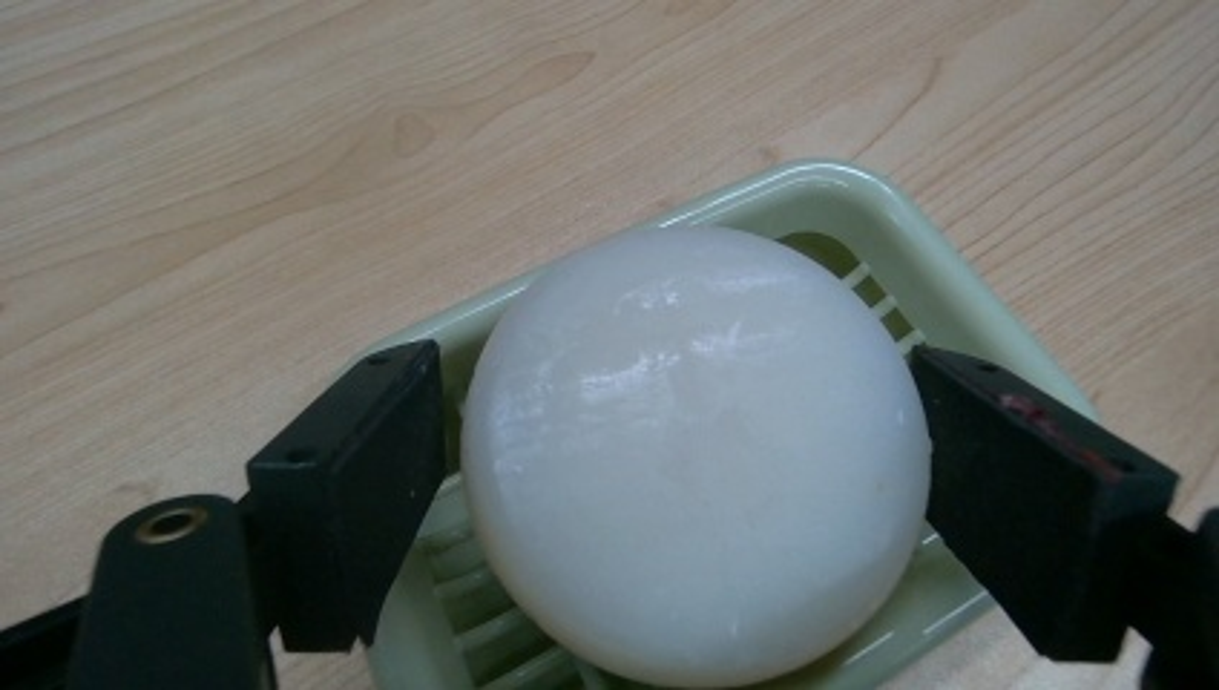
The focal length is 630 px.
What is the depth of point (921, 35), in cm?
18.9
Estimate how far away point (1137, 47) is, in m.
0.188
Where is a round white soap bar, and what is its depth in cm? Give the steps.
Pixel: (697, 447)
Opposite edges: (464, 457), (927, 457)
Span in the image = 927 - 464 = 463 px
Real span: about 5.7 cm
Distance from the camera = focal length * real span / span in the image = 630 * 5.7 / 463 = 7.8 cm
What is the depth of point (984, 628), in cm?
12.0
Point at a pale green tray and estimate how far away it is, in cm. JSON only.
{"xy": [475, 654], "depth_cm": 10.0}
